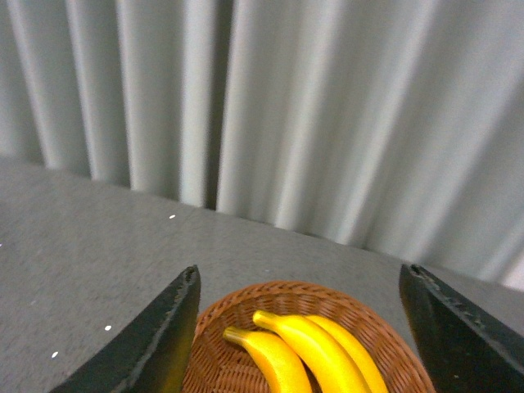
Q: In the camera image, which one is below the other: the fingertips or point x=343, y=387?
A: point x=343, y=387
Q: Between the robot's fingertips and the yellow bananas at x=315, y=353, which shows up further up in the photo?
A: the robot's fingertips
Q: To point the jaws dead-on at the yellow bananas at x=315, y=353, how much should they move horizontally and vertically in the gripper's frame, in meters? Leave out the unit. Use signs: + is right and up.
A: (0.045, -0.228)
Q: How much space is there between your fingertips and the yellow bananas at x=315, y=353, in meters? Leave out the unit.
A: 0.267
